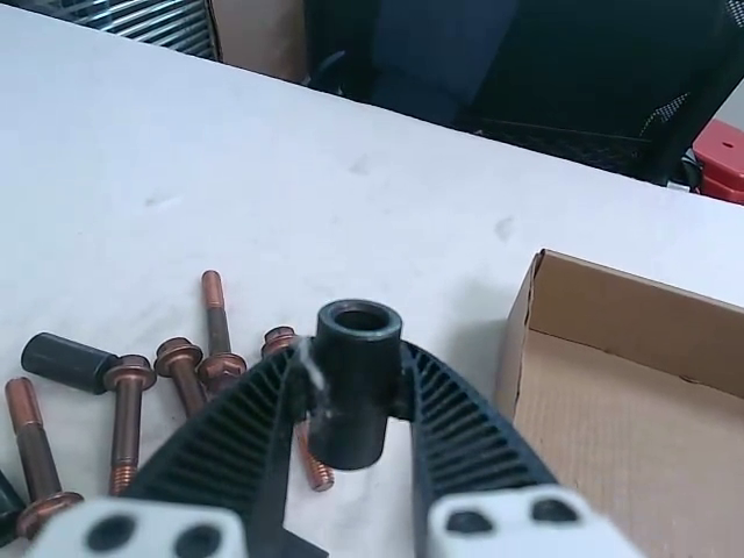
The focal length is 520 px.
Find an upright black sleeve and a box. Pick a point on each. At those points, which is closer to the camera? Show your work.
Upright black sleeve: at (351, 390), depth ≈ 11.5 cm
Box: at (628, 396), depth ≈ 25.9 cm
Comparison: 11.5 < 25.9
Closer to the camera: upright black sleeve
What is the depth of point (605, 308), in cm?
26.1
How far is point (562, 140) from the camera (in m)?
0.659
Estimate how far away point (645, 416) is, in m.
0.252
